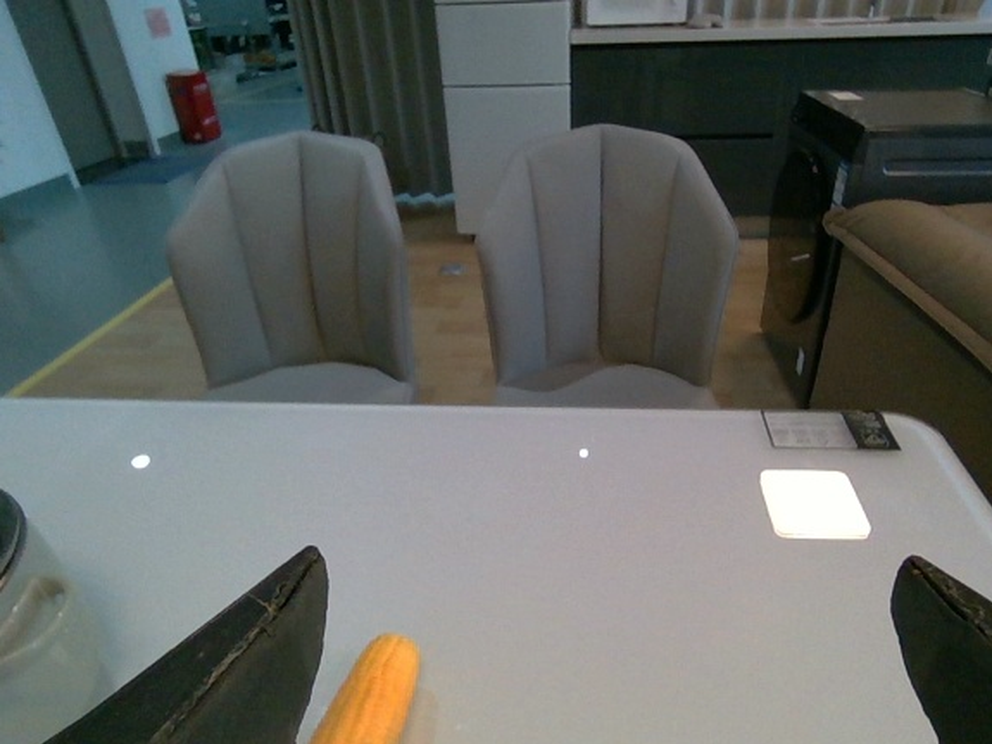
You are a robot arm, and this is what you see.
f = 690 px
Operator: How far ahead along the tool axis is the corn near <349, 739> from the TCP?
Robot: 17.0 cm.
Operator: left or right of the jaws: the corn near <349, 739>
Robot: Left.
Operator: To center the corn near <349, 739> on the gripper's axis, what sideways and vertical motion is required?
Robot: Left by 12.4 cm, down by 28.2 cm.
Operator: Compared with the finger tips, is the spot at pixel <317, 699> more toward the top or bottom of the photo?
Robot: Bottom.
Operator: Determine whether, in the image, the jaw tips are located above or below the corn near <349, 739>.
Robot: Above.
